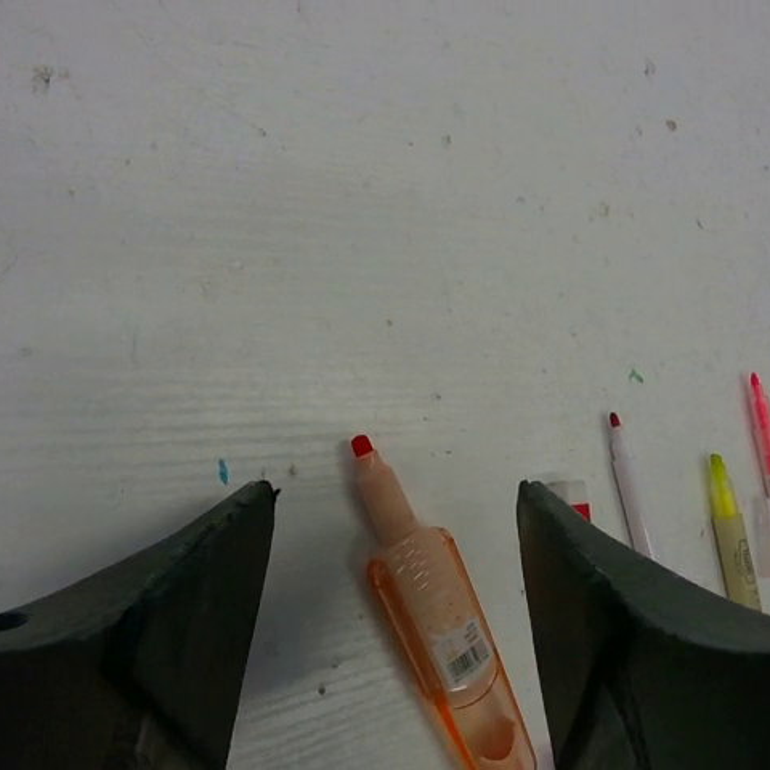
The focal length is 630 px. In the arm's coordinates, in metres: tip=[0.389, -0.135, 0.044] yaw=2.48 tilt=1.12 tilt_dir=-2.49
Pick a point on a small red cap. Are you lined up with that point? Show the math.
Small red cap: pixel (361, 445)
Spot straight below the gripper: (352, 498)
Offset right in the picture ≈ 0.001 m
Offset up in the picture ≈ 0.015 m
Picture right, in the arm's axes = (cos(yaw), sin(yaw)) = (cos(2.48), sin(2.48)) = (-0.789, 0.614)
Picture up, in the arm's axes = (-sin(yaw), cos(yaw)) = (-0.614, -0.789)
Move = offset right · picture right + offset up · picture up = 0.001 · (-0.789, 0.614) + 0.015 · (-0.614, -0.789) = (-0.010, -0.011) m
Goal = tip + move = (0.389, -0.135) + (-0.010, -0.011) = (0.379, -0.146) m
Length of the move = √((-0.010)² + (-0.011)²) = 0.015 m
Lined up (within 0.02 m)? 0.015 < 0.02, so yes
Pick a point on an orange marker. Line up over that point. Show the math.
Orange marker: pixel (419, 578)
Spot straight below the gripper: (352, 498)
Offset right in the picture ≈ 0.017 m
Offset up in the picture ≈ -0.021 m
Picture right, in the arm's axes = (cos(yaw), sin(yaw)) = (cos(2.48), sin(2.48)) = (-0.789, 0.614)
Picture up, in the arm's axes = (-sin(yaw), cos(yaw)) = (-0.614, -0.789)
Move = offset right · picture right + offset up · picture up = 0.017 · (-0.789, 0.614) + (-0.021) · (-0.614, -0.789) = (-0.001, 0.027) m
Goal = tip + move = (0.389, -0.135) + (-0.001, 0.027) = (0.388, -0.108) m
Length of the move = √((-0.001)² + 0.027²) = 0.027 m
Lined up to begin with (within 0.02 m)? 0.027 ≥ 0.02, so no
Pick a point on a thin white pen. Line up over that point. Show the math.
Thin white pen: pixel (623, 457)
Spot straight below the gripper: (352, 498)
Offset right in the picture ≈ 0.104 m
Offset up in the picture ≈ 0.016 m
Picture right, in the arm's axes = (cos(yaw), sin(yaw)) = (cos(2.48), sin(2.48)) = (-0.789, 0.614)
Picture up, in the arm's axes = (-sin(yaw), cos(yaw)) = (-0.614, -0.789)
Move = offset right · picture right + offset up · picture up = 0.104 · (-0.789, 0.614) + 0.016 · (-0.614, -0.789) = (-0.092, 0.051) m
Goal = tip + move = (0.389, -0.135) + (-0.092, 0.051) = (0.297, -0.084) m
Length of the move = √((-0.092)² + 0.051²) = 0.105 m
Lined up to begin with (within 0.02 m)? 0.105 ≥ 0.02, so no
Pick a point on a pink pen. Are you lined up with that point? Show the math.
Pink pen: pixel (765, 429)
Spot straight below the gripper: (352, 498)
Offset right in the picture ≈ 0.191 m
Offset up in the picture ≈ 0.033 m
Picture right, in the arm's axes = (cos(yaw), sin(yaw)) = (cos(2.48), sin(2.48)) = (-0.789, 0.614)
Picture up, in the arm's axes = (-sin(yaw), cos(yaw)) = (-0.614, -0.789)
Move = offset right · picture right + offset up · picture up = 0.191 · (-0.789, 0.614) + 0.033 · (-0.614, -0.789) = (-0.171, 0.091) m
Goal = tip + move = (0.389, -0.135) + (-0.171, 0.091) = (0.218, -0.044) m
Length of the move = √((-0.171)² + 0.091²) = 0.194 m
Lined up (within 0.02 m)? 0.194 ≥ 0.02, so no
